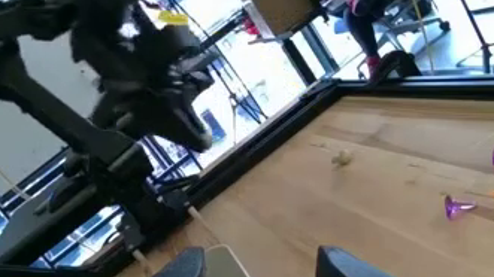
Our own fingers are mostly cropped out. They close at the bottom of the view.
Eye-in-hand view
The small purple trinket at (455, 207) has a depth from the camera of 389 mm.
In this image, the small purple trinket at (455, 207) sits on the gripper's right.
